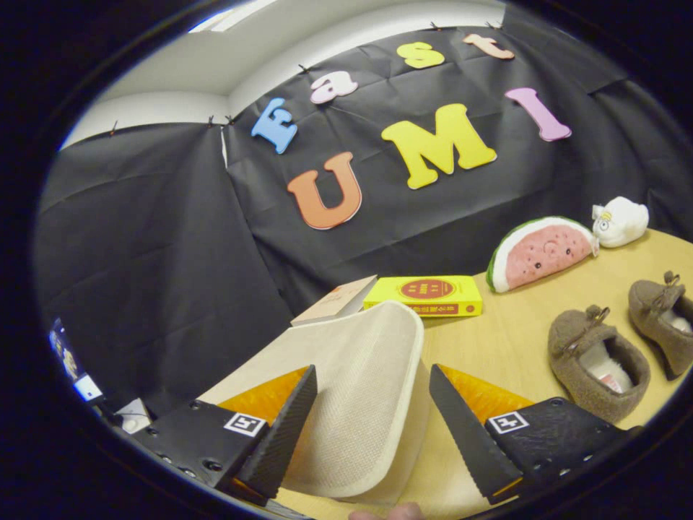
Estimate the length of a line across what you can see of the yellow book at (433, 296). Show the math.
Physical span: about 26.2 cm
Edges: (366, 296), (481, 296)
Span in pixels = 481 - 366 = 115 px
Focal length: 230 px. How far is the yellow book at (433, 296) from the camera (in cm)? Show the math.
Depth = focal length * physical span / span in pixels = 230 * 26.2 / 115 = 52.4 cm
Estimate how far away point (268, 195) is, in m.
0.963
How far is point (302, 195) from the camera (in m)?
0.940
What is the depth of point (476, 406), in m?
0.085
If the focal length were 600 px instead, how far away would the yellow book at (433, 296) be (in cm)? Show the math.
Depth = focal length * physical span / span in pixels = 600 * 26.2 / 115 = 136.7 cm
